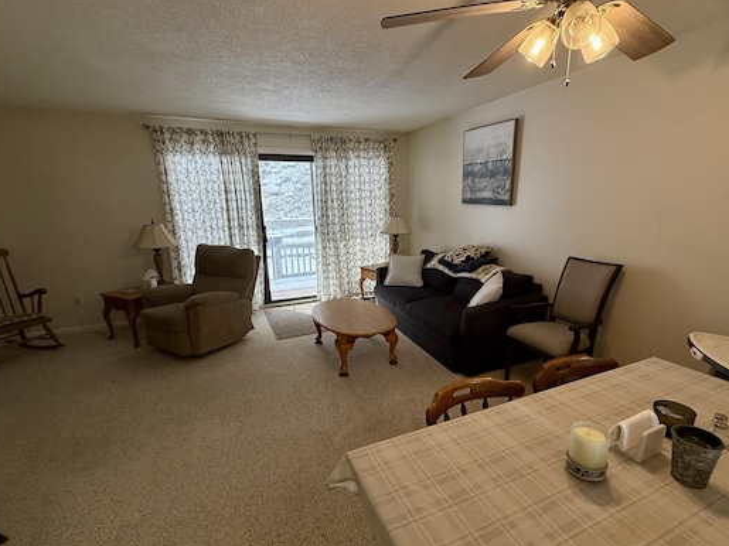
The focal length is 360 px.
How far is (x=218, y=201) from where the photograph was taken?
4578 millimetres

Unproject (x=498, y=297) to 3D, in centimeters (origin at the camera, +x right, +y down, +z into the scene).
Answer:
(116, 22, 294)

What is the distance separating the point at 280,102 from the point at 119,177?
209cm

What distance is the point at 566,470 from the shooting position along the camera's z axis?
0.84m

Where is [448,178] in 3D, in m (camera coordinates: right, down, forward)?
(1.08, -1.18, 4.48)

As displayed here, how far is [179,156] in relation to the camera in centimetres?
435

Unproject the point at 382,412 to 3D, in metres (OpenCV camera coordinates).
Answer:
(0.14, 0.99, 2.45)

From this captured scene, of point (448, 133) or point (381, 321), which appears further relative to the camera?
point (448, 133)

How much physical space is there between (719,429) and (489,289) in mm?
2069

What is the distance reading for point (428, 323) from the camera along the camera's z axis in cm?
323

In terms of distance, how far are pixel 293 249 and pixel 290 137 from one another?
61.5 inches

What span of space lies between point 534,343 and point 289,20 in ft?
8.32

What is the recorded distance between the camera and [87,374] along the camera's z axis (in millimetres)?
3211

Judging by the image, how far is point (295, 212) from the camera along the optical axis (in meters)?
5.17

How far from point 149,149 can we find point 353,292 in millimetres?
3038

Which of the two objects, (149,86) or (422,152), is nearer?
(149,86)

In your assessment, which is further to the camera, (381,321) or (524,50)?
(381,321)

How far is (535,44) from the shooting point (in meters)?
1.42

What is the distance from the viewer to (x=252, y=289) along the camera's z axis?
3871 millimetres

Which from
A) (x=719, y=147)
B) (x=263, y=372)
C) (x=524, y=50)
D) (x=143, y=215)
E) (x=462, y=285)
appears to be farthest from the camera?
(x=143, y=215)

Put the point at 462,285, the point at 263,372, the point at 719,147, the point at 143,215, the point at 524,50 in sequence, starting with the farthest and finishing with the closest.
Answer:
the point at 143,215
the point at 462,285
the point at 263,372
the point at 719,147
the point at 524,50

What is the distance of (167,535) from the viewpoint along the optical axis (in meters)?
1.61

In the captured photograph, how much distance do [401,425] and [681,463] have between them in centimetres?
169
